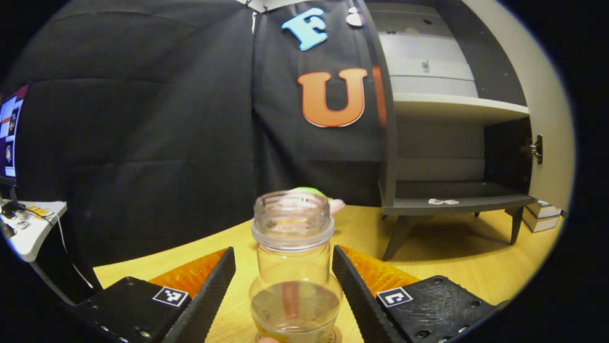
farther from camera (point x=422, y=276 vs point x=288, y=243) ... Point x=422, y=276
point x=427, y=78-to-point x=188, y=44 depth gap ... 0.172 m
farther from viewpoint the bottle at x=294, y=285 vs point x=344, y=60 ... Point x=344, y=60
